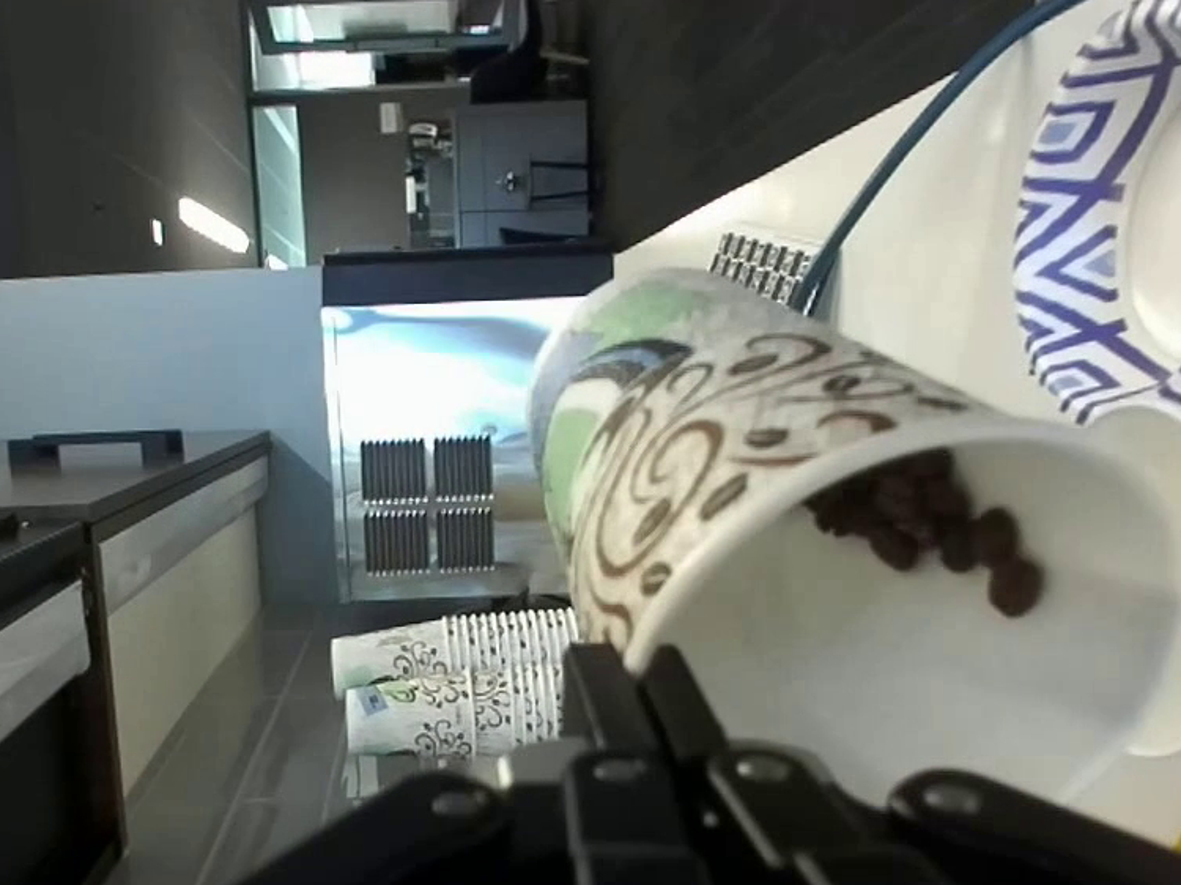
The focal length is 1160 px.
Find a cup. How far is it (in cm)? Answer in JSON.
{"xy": [858, 663], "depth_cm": 20.8}
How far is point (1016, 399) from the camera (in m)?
0.583
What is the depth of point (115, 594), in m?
1.262
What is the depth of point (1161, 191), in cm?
45.6
